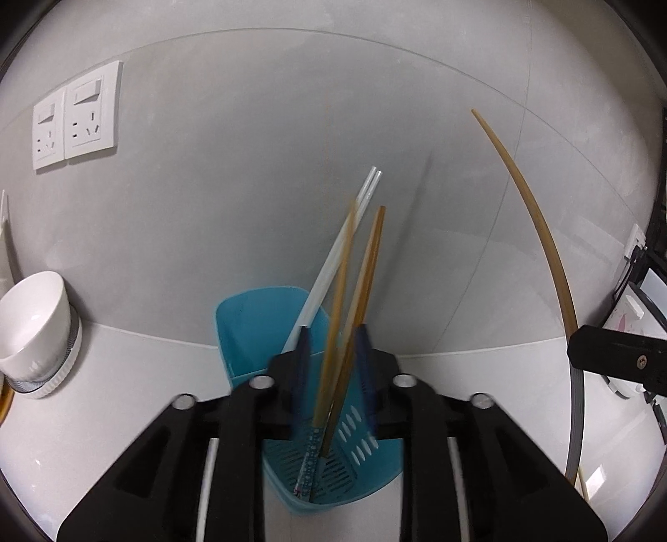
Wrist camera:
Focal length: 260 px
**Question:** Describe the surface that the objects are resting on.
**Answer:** They are resting on a smooth, white countertop against a grey tiled wall.

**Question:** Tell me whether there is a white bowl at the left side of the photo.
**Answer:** Yes, there is.

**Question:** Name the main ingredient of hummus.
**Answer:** Chickpeas

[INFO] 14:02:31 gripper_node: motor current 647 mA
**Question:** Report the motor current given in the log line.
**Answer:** 647 mA

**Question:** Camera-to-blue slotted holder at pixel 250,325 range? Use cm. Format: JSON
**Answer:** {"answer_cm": 20.3}

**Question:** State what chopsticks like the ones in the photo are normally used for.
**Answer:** They are normally used for picking up and eating food.

